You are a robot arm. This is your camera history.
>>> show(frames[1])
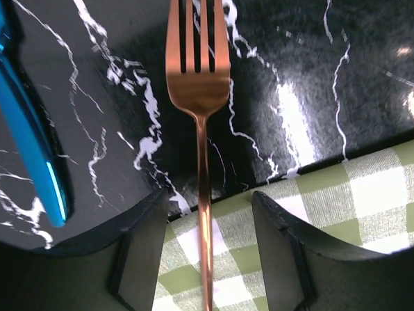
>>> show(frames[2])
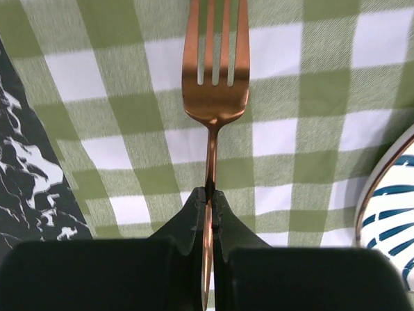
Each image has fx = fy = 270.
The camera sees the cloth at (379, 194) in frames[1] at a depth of 0.137 metres.
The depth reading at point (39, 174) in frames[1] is 0.150 metres.
